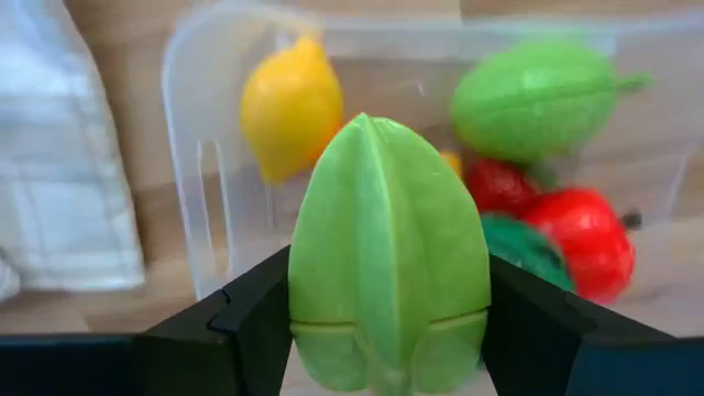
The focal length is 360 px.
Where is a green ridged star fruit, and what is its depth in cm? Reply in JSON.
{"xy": [387, 253], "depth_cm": 7.5}
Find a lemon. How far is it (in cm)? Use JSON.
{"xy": [288, 105], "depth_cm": 14.1}
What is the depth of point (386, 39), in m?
0.173
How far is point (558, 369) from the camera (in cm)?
6.4
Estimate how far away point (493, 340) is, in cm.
8.6
